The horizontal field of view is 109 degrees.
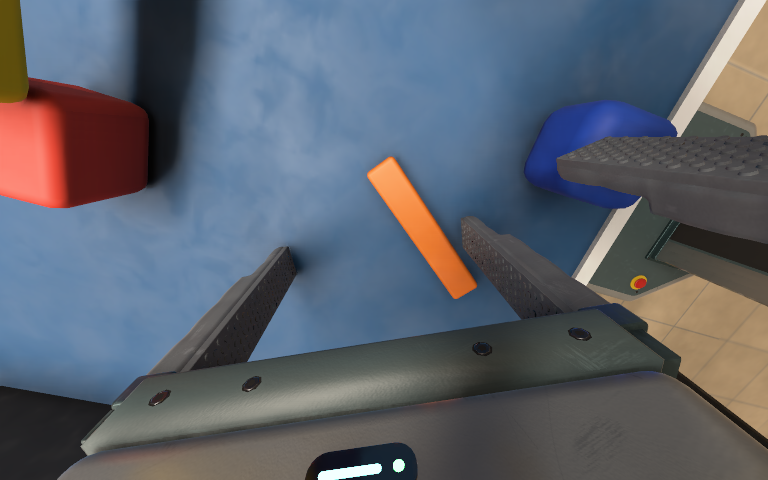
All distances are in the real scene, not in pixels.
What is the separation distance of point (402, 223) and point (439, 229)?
2.7 cm

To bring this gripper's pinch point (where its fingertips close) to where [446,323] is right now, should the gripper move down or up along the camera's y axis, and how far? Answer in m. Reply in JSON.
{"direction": "down", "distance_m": 0.066}

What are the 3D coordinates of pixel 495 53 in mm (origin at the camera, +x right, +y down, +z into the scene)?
(67, -113, 167)

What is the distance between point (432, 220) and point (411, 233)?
1.7 cm

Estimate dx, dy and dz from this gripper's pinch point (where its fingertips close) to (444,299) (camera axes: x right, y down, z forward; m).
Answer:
(0.055, 0.044, 0.018)

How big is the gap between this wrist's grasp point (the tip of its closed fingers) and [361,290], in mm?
40

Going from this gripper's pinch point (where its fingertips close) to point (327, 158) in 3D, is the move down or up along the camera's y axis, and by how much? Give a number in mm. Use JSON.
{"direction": "up", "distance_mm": 59}

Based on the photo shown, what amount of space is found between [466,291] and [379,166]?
0.116 meters

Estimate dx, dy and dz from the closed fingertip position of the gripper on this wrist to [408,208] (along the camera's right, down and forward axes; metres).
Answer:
(0.022, -0.027, -0.018)

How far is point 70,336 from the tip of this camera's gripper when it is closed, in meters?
0.262

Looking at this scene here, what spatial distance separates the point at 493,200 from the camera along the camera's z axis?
199mm

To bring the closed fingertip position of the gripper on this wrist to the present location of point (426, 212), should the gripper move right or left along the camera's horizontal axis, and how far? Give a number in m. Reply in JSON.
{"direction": "right", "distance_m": 0.035}

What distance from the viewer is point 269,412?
0.061 meters

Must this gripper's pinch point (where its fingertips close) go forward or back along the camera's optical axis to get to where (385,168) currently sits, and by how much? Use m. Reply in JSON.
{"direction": "back", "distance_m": 0.027}

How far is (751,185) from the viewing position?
0.063 m

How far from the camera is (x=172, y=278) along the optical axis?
0.212 meters

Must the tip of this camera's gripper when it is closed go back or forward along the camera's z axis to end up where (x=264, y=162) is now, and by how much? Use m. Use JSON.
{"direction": "back", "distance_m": 0.024}

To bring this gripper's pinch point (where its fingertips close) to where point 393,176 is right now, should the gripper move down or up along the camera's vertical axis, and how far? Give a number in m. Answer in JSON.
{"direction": "up", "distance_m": 0.047}

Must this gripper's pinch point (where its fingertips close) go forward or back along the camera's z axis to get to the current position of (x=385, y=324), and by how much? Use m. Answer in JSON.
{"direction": "forward", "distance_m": 0.025}

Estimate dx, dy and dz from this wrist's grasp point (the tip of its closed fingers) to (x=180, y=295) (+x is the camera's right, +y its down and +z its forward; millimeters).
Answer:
(-154, 39, 9)
